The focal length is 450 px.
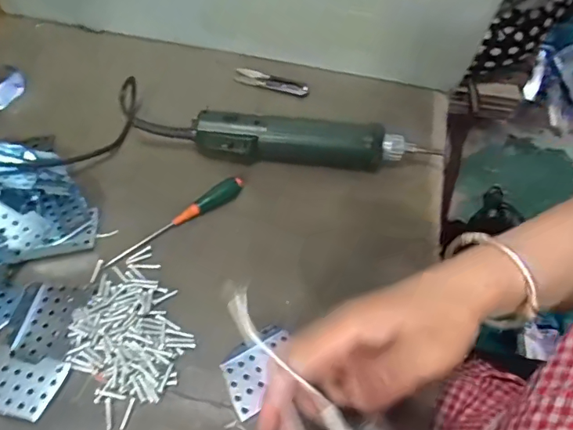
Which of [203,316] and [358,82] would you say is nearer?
[203,316]

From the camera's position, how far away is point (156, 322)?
0.357m

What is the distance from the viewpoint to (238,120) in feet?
1.477

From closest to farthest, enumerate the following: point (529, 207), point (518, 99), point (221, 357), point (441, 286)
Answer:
point (441, 286) → point (221, 357) → point (518, 99) → point (529, 207)

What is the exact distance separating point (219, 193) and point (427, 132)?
0.283 meters

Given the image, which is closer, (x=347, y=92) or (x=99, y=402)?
(x=99, y=402)

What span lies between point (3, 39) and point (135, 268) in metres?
0.383

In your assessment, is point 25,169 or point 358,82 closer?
point 25,169

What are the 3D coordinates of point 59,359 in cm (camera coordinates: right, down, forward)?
(-17.4, 11.1, 33.0)

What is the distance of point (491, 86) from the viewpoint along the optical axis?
1.082 metres

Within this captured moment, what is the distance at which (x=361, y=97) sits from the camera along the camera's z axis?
560 millimetres

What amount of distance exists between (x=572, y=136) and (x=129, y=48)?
175.0 cm

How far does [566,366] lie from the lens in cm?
28.2

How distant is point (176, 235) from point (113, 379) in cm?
13.6

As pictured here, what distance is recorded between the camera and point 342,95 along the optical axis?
55.8 centimetres

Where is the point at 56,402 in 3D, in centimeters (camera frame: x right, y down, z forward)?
(-16.9, 13.8, 31.3)

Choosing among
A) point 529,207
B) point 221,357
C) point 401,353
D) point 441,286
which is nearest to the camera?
point 401,353

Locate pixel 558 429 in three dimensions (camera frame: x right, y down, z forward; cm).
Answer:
(14.2, 11.3, 24.5)

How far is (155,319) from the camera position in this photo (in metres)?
0.359

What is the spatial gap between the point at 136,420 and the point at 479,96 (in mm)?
1030

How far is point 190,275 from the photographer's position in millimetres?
389

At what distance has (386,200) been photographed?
18.05 inches

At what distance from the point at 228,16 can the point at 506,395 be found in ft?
1.816
